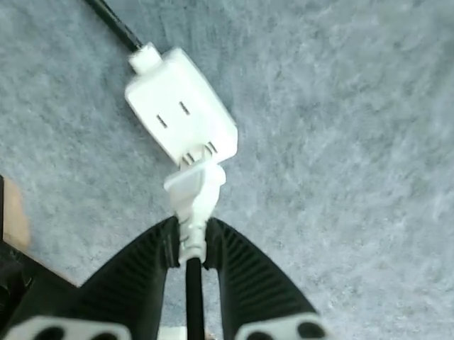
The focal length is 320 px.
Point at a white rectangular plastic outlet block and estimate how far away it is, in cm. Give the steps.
Location: (171, 95)
Endpoints: (147, 129), (211, 86)
Apparent span = √((211 − 147)² + (129 − 86)²) = 77 px
True span ≈ 3.4 cm
Distance = focal length × true span / apparent span = 320 × 3.4 / 77 = 14.1 cm
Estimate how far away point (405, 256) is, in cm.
21.3
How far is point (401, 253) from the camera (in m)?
0.212
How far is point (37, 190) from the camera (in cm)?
19.4
